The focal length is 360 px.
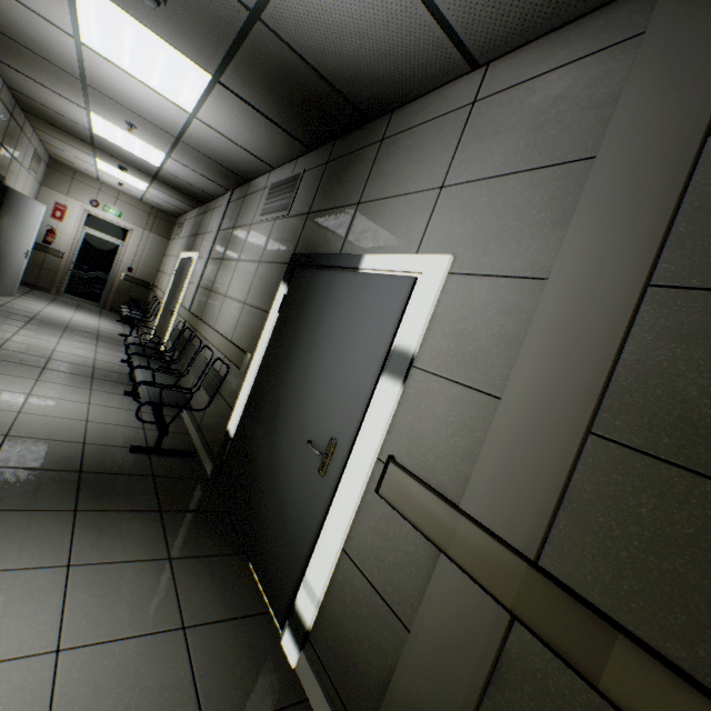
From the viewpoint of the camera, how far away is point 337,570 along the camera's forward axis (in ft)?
5.81

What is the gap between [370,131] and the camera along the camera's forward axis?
2.77 meters

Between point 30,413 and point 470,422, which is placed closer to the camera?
point 470,422

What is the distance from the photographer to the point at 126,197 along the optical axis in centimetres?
998

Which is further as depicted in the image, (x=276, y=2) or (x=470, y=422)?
(x=276, y=2)

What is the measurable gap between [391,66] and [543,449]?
92.1 inches

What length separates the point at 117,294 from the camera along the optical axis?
34.1ft

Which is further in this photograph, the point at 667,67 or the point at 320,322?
the point at 320,322

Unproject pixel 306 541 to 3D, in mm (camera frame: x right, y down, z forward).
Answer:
(-274, 1031, 1969)

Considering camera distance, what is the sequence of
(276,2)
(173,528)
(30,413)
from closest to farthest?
(276,2) → (173,528) → (30,413)

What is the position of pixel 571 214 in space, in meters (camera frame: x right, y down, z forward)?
(0.82, -0.53, 1.35)

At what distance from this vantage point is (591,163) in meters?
1.34

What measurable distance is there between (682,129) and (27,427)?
14.5 feet

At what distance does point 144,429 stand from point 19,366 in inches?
73.7

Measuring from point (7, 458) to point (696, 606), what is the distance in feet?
12.1

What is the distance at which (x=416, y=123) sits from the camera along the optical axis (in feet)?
7.59

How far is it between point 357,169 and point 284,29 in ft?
3.02

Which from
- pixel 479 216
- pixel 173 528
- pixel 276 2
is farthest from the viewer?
pixel 173 528

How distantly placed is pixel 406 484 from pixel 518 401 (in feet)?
1.96

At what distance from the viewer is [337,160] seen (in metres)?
3.09

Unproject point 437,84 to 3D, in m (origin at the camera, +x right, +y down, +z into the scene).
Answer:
(0.50, -1.66, 2.18)

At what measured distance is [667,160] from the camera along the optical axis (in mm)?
1124

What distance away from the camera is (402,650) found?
1.36 m
